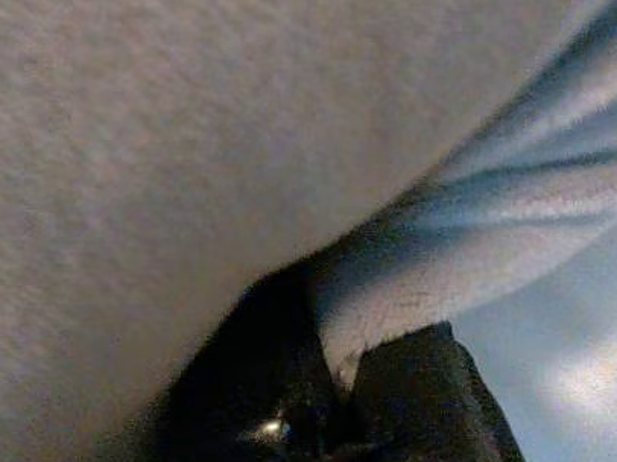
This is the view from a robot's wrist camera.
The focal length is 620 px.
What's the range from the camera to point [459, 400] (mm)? 65 mm
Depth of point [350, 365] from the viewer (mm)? 67 mm
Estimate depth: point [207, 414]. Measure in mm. 61 mm
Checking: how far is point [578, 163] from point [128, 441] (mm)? 57 mm
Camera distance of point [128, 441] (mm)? 64 mm
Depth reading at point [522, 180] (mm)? 70 mm
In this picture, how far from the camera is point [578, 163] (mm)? 69 mm
